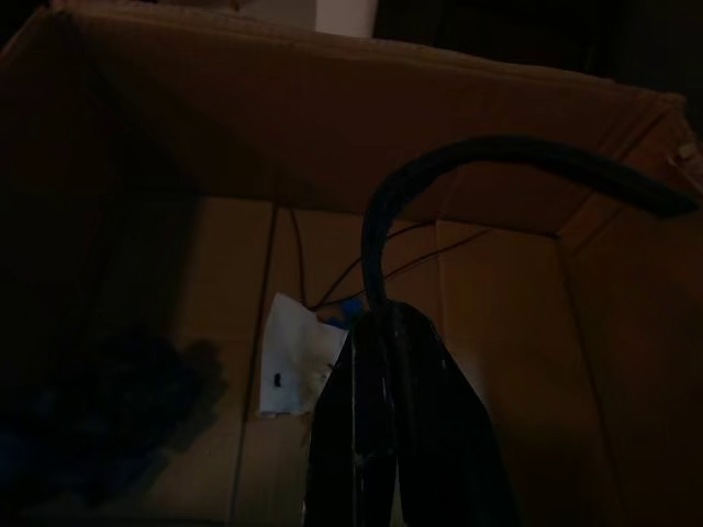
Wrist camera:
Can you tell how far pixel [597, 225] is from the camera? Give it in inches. 15 inches
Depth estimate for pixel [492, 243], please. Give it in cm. 42 centimetres
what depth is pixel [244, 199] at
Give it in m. 0.42 metres
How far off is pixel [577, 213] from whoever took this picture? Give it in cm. 41 centimetres
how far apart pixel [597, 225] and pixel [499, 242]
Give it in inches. 3 inches
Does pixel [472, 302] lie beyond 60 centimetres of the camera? no
